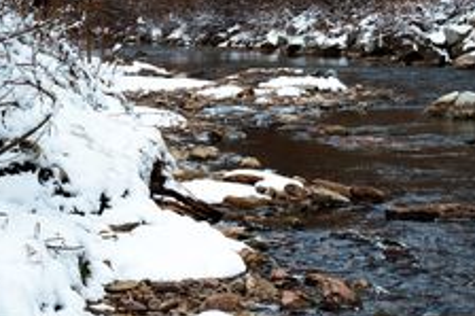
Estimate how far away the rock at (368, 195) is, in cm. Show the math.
Opposite edges: (349, 191), (387, 196)
Actual size ≈ 30.6 cm
Size in pixels = √((387 - 349)² + (196 - 191)²) = 38 px
Focal length ≈ 940 px
Distance = focal length × actual size / size in pixels = 940 × 30.6 / 38 = 756.9 cm
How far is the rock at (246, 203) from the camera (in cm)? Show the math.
Opposite edges: (222, 202), (268, 203)
Actual size ≈ 35.3 cm
Size in pixels = √((268 - 222)² + (203 - 202)²) = 46 px
Distance = focal length × actual size / size in pixels = 940 × 35.3 / 46 = 721.3 cm
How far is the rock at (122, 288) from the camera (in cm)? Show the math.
Opposite edges: (104, 288), (141, 285)
Actual size ≈ 18.7 cm
Size in pixels = √((141 - 104)² + (288 - 285)²) = 37 px
Distance = focal length × actual size / size in pixels = 940 × 18.7 / 37 = 475.1 cm
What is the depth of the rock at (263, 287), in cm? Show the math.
Opposite edges: (243, 279), (278, 295)
Actual size ≈ 20.2 cm
Size in pixels = √((278 - 243)² + (295 - 279)²) = 38 px
Distance = focal length × actual size / size in pixels = 940 × 20.2 / 38 = 499.7 cm
